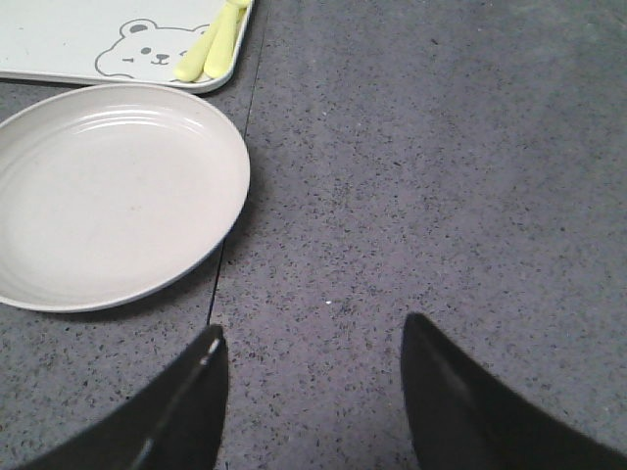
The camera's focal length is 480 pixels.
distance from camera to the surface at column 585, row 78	438 millimeters
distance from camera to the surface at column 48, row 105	374 millimeters
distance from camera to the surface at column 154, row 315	288 millimeters
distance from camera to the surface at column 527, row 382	266 millimeters
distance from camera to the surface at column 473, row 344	279 millimeters
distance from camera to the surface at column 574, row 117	406 millimeters
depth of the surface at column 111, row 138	375 millimeters
